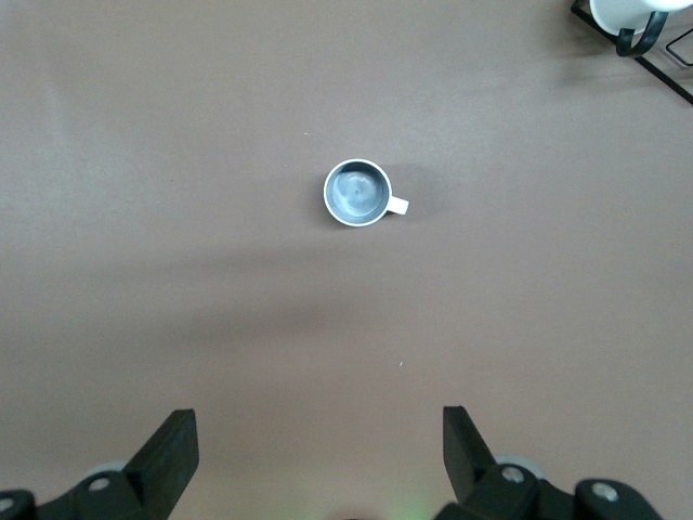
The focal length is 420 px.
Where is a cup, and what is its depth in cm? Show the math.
Position in the image: (360, 197)
Endpoints: (325, 202), (390, 183)
Size in the image = √((390 − 325)² + (202 − 183)²) = 68 px
True size ≈ 9.3 cm
Distance = focal length × true size ÷ size in the image = 420 × 9.3 ÷ 68 = 57.4 cm
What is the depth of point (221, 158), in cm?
59.8
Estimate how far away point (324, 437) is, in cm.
67.7
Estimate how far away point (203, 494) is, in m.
0.705
